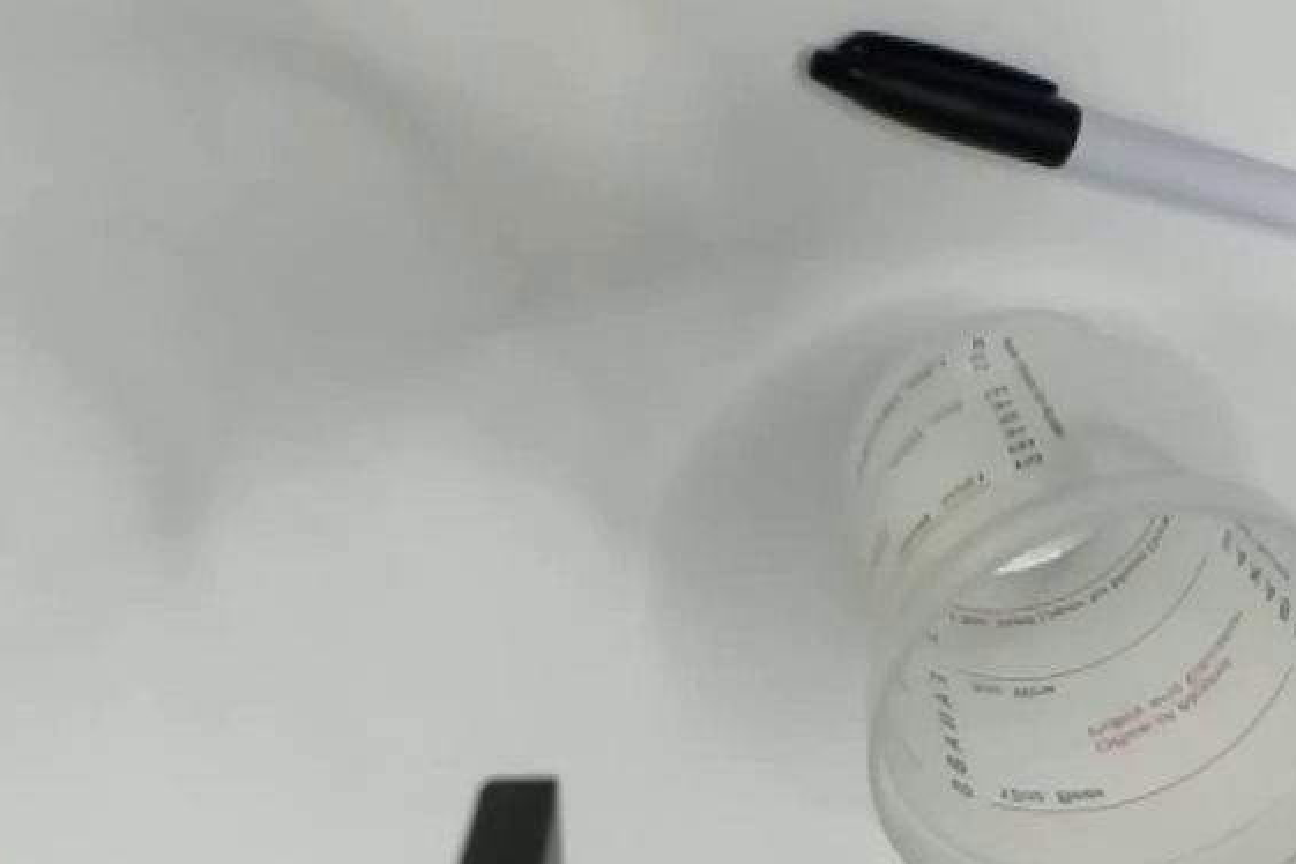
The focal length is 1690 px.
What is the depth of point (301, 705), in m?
0.409
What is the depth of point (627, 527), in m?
0.389
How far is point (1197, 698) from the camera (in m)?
0.364
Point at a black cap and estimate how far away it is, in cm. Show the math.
Pixel: (964, 98)
Opposite edges: (812, 55), (1077, 131)
Size in the image = √((1077 - 812)² + (131 - 55)²) = 276 px
Physical size ≈ 5.5 cm
Depth = focal length · physical size / size in the image = 1690 · 5.5 / 276 = 33.7 cm
